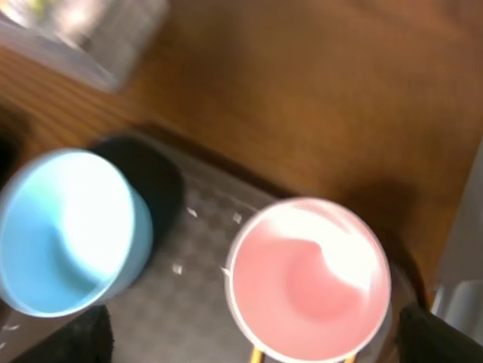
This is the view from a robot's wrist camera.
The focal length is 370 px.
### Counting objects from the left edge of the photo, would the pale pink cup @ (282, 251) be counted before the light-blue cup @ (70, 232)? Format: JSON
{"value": "no"}

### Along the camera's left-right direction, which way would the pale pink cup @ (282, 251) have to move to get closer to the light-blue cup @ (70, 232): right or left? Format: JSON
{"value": "left"}

